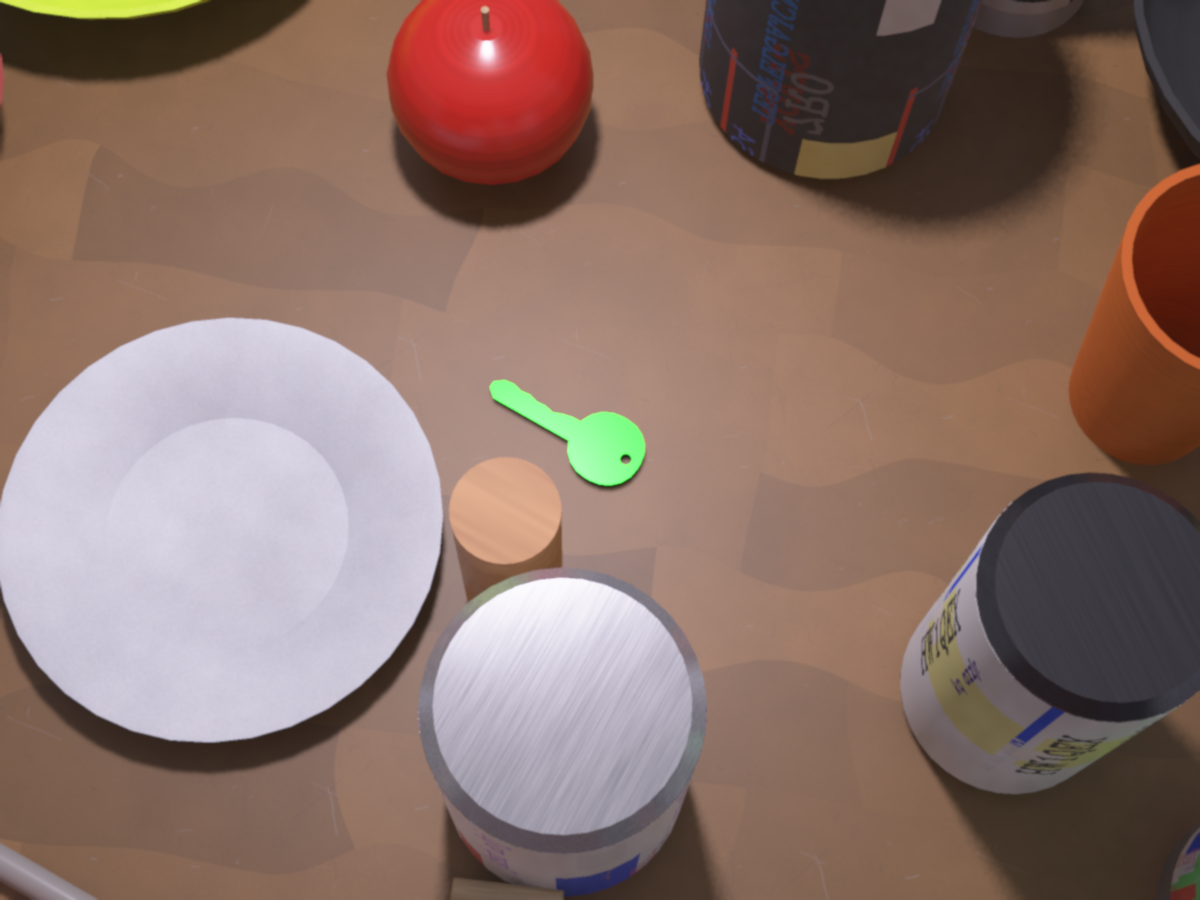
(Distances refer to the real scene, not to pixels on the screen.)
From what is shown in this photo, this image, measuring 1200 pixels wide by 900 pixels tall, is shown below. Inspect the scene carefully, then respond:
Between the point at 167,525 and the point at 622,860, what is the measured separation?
0.193 m

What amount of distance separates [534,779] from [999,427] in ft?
0.760

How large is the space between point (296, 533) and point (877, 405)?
0.197 meters

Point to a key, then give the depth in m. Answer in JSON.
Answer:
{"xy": [584, 438], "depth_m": 0.596}

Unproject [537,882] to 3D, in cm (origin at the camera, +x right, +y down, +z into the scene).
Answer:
(-1.8, 12.4, 51.6)

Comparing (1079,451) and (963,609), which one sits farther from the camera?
(1079,451)

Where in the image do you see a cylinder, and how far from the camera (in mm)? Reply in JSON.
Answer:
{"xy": [505, 523], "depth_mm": 496}

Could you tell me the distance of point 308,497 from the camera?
58.7 cm

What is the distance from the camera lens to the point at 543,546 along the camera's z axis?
494 mm

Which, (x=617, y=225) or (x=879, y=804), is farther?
(x=617, y=225)

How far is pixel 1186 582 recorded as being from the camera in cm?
45.8

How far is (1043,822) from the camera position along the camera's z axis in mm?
558

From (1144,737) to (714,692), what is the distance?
136 mm

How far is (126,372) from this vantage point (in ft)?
1.937

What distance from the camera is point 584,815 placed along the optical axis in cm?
44.8

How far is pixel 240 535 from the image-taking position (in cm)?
58.2

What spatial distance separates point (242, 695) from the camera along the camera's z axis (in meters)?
0.556

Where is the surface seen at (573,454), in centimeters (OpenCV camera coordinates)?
(-0.9, 0.1, 59.4)
